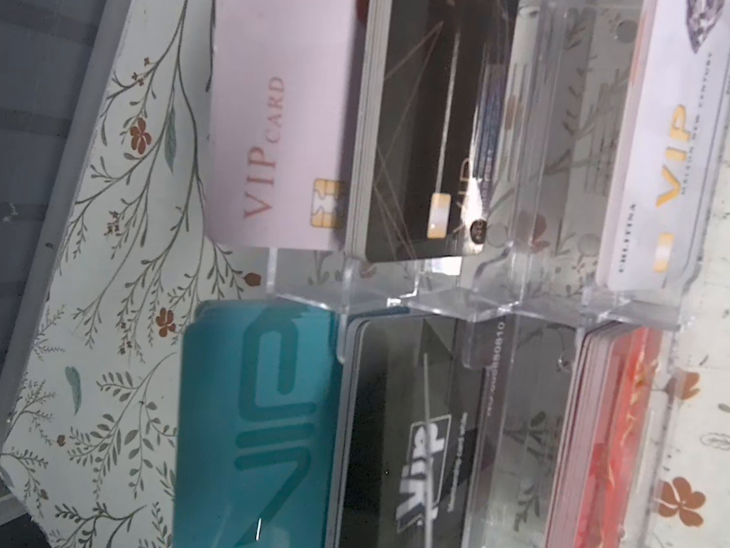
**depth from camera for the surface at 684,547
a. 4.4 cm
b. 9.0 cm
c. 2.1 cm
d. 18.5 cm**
d. 18.5 cm

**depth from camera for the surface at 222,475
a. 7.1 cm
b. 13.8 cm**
b. 13.8 cm

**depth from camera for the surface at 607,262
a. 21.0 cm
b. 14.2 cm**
b. 14.2 cm

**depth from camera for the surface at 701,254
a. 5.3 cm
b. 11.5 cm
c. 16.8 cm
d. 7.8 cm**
c. 16.8 cm

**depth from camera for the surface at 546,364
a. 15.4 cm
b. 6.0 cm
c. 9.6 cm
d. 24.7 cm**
a. 15.4 cm

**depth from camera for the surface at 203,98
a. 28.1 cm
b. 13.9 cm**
a. 28.1 cm

